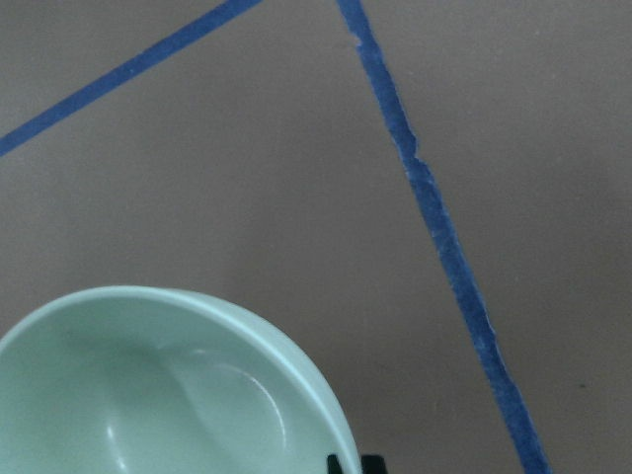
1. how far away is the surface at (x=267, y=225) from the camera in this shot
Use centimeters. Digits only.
21.3
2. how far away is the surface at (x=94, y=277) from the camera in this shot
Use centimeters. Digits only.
24.2
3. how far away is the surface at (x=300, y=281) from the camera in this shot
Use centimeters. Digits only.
20.7
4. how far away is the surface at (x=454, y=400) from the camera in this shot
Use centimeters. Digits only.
18.7
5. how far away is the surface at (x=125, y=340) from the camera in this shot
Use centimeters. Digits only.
18.8
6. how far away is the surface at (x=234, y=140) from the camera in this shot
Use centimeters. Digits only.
21.8
